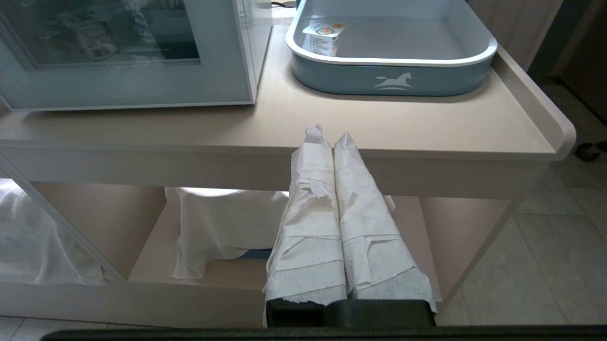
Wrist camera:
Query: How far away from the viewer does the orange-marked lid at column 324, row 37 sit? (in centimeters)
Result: The orange-marked lid at column 324, row 37 sits about 50.6 centimetres away.
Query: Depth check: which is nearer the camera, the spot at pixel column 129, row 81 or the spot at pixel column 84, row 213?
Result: The spot at pixel column 129, row 81 is the nearer one.
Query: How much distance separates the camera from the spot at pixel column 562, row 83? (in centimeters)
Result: It's roughly 206.9 centimetres from the lens.
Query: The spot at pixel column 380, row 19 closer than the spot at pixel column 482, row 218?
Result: No.
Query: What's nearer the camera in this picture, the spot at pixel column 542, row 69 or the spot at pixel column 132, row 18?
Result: Should be the spot at pixel column 132, row 18.
